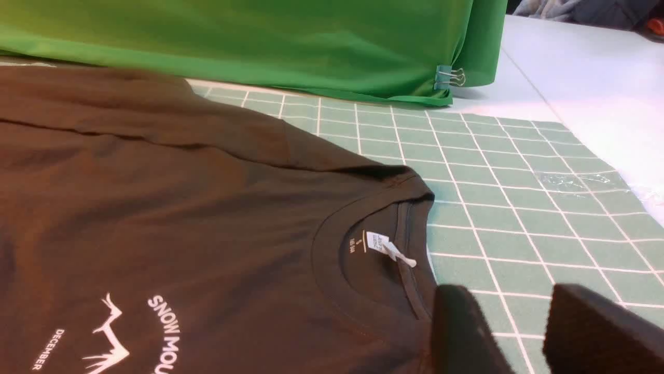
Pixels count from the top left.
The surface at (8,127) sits 47 cm from the camera.
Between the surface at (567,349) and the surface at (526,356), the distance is 24 cm.
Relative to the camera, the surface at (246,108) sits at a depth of 53 cm.
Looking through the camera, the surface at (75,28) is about 63 cm away.
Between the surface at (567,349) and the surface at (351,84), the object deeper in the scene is the surface at (351,84).
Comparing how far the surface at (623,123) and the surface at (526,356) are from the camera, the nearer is the surface at (526,356).
